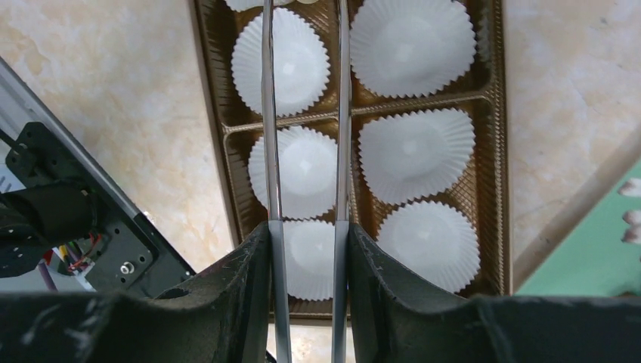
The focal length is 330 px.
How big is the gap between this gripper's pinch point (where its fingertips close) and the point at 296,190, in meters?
0.124

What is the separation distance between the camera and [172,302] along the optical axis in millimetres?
62

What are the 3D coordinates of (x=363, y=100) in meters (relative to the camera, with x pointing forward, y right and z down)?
(0.237, 0.031, -0.061)

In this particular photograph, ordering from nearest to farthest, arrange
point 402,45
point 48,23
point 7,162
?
1. point 402,45
2. point 48,23
3. point 7,162

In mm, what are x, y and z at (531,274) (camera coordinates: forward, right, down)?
(262, 171, 73)

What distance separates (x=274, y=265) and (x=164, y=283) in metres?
0.285

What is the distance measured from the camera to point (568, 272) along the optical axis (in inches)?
9.96

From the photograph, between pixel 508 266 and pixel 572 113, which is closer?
pixel 508 266

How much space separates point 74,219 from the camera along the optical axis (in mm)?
321

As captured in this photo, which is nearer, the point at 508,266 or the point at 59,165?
the point at 508,266

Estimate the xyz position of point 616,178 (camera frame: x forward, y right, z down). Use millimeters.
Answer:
(236, 216, -4)

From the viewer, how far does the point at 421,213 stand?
0.249m

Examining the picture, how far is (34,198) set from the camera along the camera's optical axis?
298mm

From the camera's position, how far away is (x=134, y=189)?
34.1 centimetres

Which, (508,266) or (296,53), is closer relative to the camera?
(508,266)

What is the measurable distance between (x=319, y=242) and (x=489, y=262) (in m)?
0.130

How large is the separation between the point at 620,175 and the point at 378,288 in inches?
10.23

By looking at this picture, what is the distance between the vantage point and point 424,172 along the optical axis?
24.6 cm

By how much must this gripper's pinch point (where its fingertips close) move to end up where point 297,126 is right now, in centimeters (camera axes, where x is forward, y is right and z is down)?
(9.9, -1.4, -6.4)

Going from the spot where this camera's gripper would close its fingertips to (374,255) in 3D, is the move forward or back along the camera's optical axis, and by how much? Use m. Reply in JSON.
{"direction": "back", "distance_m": 0.046}

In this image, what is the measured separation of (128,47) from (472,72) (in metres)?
0.304

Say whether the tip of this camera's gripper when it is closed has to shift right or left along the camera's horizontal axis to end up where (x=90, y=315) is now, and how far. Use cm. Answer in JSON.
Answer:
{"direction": "left", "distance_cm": 1.9}

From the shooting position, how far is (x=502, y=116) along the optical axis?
19.9cm

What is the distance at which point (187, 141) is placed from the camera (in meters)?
0.314

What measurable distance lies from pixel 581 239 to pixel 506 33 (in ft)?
0.557

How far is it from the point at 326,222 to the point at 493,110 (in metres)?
0.144

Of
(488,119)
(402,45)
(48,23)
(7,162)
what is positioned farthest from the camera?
(7,162)
